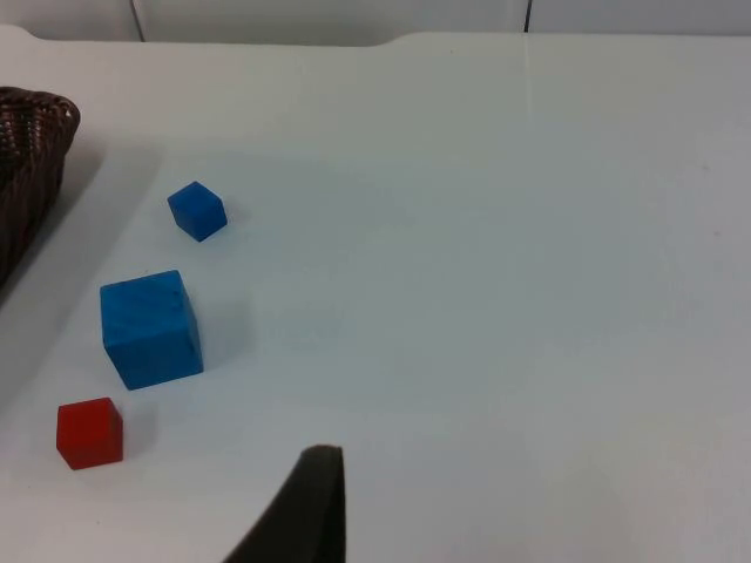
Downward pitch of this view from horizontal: 48°
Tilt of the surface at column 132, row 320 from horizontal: 1°
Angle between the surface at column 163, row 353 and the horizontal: 89°
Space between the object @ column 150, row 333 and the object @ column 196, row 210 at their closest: 7.8 centimeters
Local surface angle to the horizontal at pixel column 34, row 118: 16°
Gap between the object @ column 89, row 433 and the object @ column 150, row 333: 2.2 centimeters
